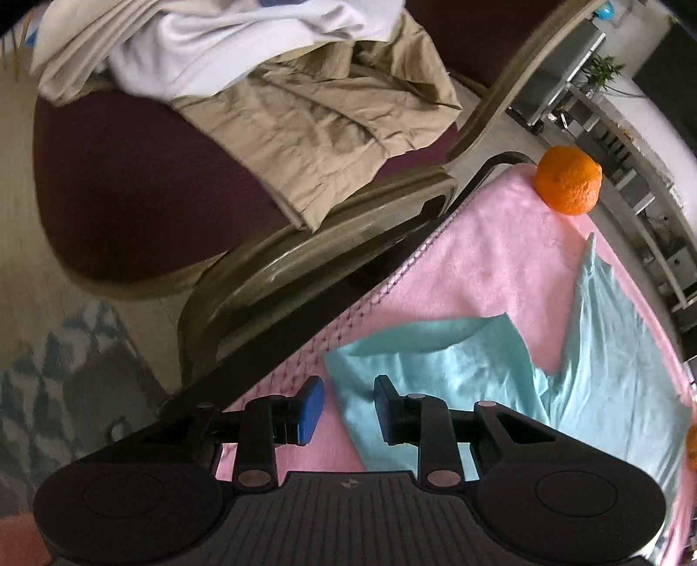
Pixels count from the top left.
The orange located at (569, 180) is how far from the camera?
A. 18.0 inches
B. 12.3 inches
B
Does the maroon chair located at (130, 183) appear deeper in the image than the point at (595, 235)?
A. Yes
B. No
B
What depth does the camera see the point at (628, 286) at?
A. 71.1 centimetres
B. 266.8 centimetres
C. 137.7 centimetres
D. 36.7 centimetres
D
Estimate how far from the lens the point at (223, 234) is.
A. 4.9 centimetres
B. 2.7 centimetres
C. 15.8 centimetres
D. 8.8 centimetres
C
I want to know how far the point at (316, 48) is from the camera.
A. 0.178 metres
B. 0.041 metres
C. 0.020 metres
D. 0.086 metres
A
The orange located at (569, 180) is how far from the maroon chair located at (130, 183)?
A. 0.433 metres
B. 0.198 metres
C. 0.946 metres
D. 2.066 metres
A
